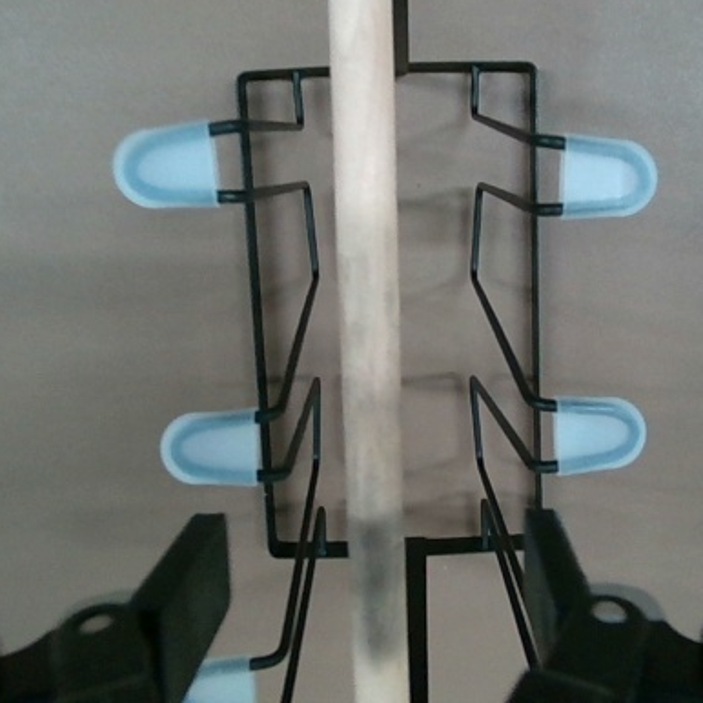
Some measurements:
Lining my fingers up with the wooden rod handle at [363, 303] takes a sideways move of 0.002m to the left.
Aligning the fingers with the wooden rod handle at [363, 303], as seen in the wrist camera, takes a vertical move of 0.057m up.
